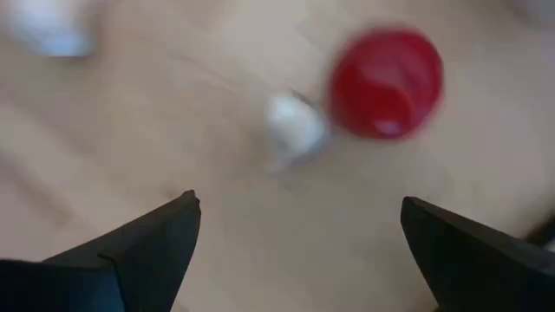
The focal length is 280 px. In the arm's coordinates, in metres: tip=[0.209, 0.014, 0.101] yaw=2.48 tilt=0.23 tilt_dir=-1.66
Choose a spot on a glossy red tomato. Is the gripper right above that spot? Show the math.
Glossy red tomato: pixel (386, 87)
Where the gripper would land: (311, 159)
Error right in the image ≈ 0.040 m
Error up in the image ≈ 0.049 m
Image right, in the arm's axes = (cos(yaw), sin(yaw)) = (cos(2.48), sin(2.48)) = (-0.789, 0.614)
Image up, in the arm's axes = (-sin(yaw), cos(yaw)) = (-0.614, -0.789)
Move = error right × image right + error up × image up = 0.040 × (-0.789, 0.614) + 0.049 × (-0.614, -0.789) = (-0.062, -0.014) m
New position = tip + move = (0.209, 0.014) + (-0.062, -0.014) = (0.147, 0.000) m
Length of the move = √((-0.062)² + (-0.014)²) = 0.064 m
Lined up (within 0.02 m)? 0.064 ≥ 0.02, so no
